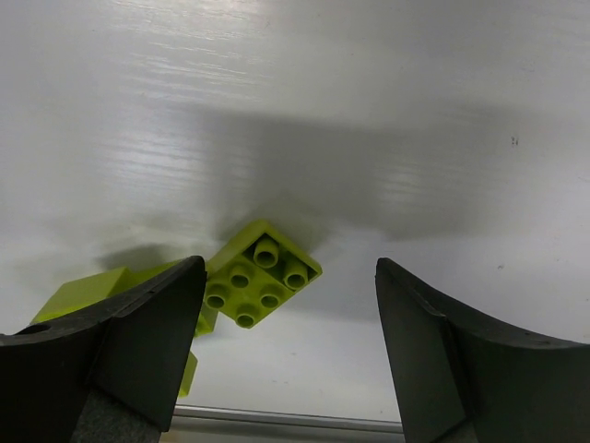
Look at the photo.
What's the camera depth reading for the spot at (463, 347)? Answer: The camera is 6.7 cm from the spot at (463, 347).
In terms of depth, which comes first from the camera: the spot at (184, 53) or the spot at (334, 243)? Answer: The closer one is the spot at (184, 53).
Is it more than 22 cm from the camera to the spot at (339, 59)? Yes or no? Answer: no
camera to the spot at (451, 101) distance pls Answer: Close to 12.8 cm.
how far the spot at (352, 152) from the spot at (451, 101) Answer: Looks like 3.9 cm.
If I'm looking through this camera, how far away is the spot at (352, 152)? Answer: The depth is 13.9 cm.
Kindly provide the distance between the spot at (184, 53) and the spot at (290, 192). Answer: They're about 6.3 cm apart.
From the camera, how far is the spot at (290, 192)? Answer: The spot at (290, 192) sits about 14.8 cm away.
